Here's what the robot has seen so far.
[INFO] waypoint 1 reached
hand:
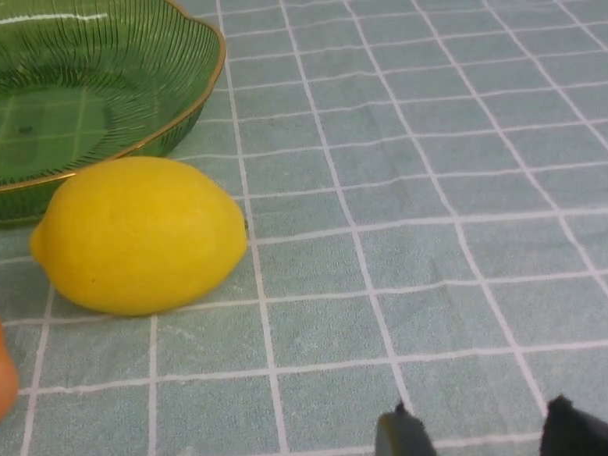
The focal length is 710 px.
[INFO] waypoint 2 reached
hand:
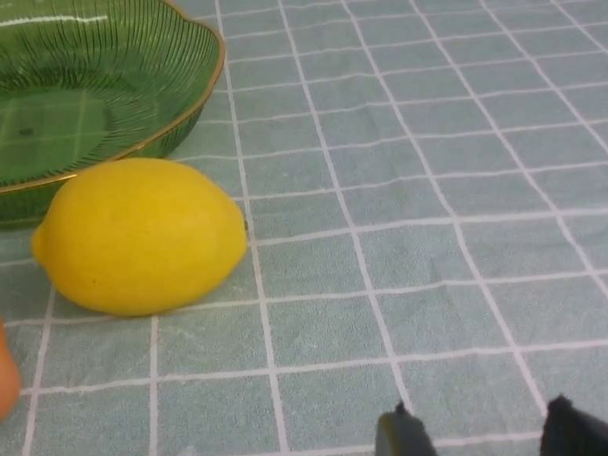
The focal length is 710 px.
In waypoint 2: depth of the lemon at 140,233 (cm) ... 27.6
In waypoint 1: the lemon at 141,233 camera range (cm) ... 27.4
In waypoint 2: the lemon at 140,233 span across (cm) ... 9.0
